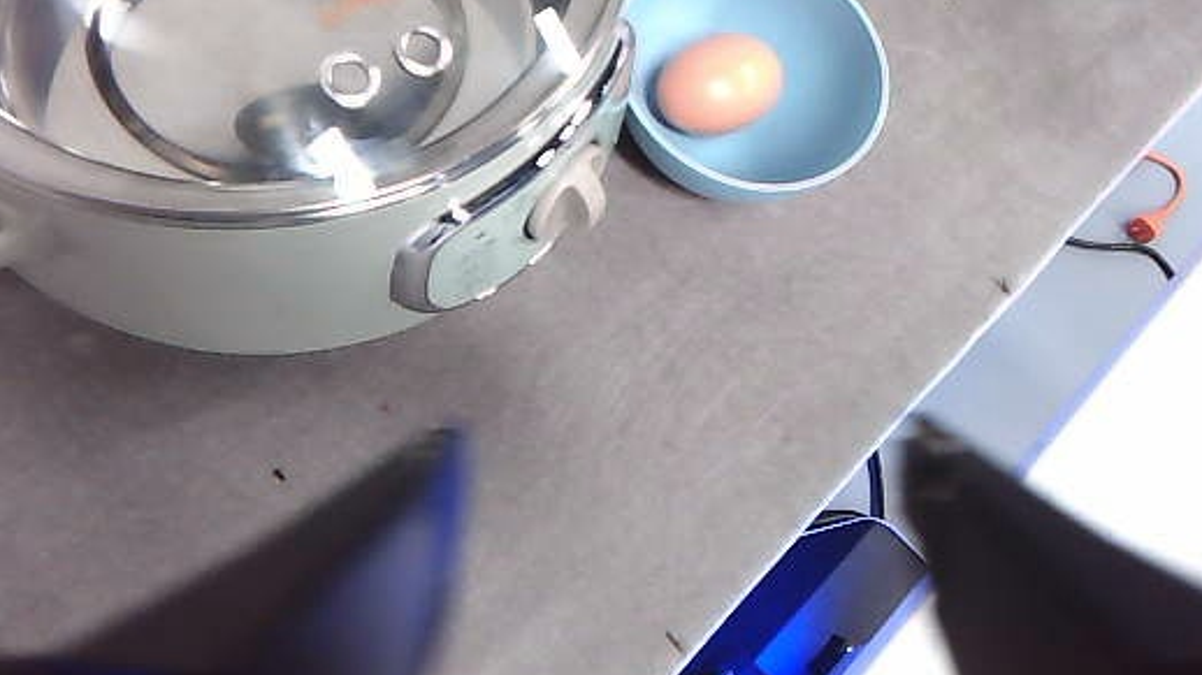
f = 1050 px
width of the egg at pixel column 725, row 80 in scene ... 56 millimetres
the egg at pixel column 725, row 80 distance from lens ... 449 millimetres
